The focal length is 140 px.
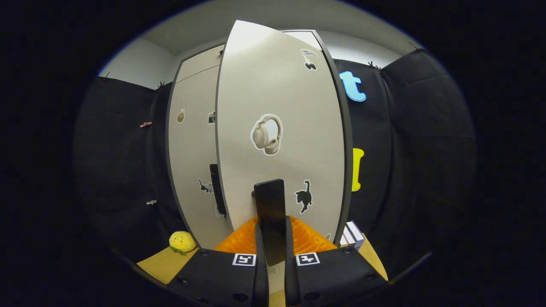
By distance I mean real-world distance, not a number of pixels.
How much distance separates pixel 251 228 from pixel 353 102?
692mm

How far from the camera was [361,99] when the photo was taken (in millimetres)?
512

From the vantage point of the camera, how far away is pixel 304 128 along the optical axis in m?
0.157

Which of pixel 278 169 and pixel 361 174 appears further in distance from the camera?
pixel 361 174

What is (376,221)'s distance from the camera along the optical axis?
54.8 centimetres

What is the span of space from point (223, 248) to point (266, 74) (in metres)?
0.199

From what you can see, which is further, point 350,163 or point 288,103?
point 350,163

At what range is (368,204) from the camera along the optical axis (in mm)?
558

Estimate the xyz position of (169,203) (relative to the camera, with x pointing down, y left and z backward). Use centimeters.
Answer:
(36.3, 72.4, -68.2)

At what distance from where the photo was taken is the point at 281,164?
0.145 metres

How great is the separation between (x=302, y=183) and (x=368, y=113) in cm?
62.3

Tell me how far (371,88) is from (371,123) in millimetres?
234

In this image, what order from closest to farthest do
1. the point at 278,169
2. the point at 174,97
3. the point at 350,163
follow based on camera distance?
the point at 278,169 < the point at 350,163 < the point at 174,97

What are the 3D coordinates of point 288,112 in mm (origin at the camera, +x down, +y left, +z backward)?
(-58, -17, -148)

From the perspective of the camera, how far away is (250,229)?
0.355 ft

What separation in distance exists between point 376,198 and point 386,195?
75mm

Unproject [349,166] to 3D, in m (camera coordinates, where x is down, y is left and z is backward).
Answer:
(0.017, -0.121, -0.193)

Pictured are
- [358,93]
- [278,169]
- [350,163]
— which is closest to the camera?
[278,169]

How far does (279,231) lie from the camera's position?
122mm

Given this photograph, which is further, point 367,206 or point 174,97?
point 367,206

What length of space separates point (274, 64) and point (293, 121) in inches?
3.68

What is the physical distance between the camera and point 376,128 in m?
0.515

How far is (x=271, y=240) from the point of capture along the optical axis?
0.117 m
